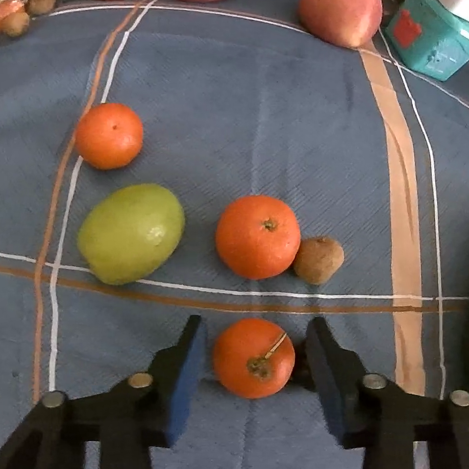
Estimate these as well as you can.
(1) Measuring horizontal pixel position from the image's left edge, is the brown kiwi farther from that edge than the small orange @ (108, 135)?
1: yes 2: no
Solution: 1
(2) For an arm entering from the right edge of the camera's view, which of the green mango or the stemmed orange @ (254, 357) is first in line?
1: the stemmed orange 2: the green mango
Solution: 1
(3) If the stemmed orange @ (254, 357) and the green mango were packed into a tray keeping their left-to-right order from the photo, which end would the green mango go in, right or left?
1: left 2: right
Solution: 1
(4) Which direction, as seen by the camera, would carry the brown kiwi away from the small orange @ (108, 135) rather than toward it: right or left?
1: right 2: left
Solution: 1
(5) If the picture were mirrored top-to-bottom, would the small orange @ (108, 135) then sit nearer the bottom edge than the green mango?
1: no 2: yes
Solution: 2
